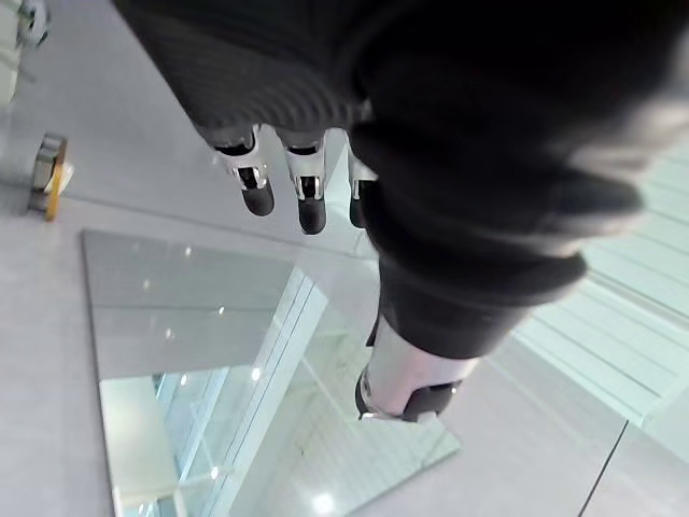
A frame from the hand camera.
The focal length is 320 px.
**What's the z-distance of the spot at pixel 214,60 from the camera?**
Looks like 7.1 cm.

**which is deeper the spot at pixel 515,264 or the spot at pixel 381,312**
The spot at pixel 381,312, I'd say.

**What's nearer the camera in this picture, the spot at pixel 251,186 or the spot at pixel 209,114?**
The closer one is the spot at pixel 209,114.

